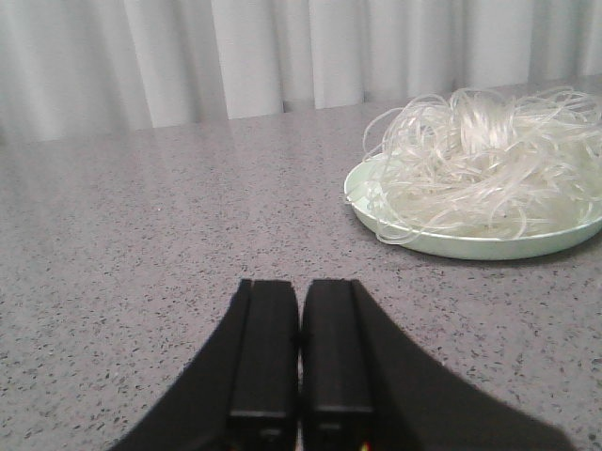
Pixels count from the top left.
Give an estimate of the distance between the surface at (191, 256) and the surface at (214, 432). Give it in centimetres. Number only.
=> 26
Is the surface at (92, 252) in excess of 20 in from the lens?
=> No
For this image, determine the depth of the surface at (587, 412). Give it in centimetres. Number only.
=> 17
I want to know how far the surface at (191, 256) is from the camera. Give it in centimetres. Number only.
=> 32
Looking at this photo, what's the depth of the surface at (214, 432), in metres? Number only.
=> 0.06
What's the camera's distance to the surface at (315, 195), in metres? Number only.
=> 0.39
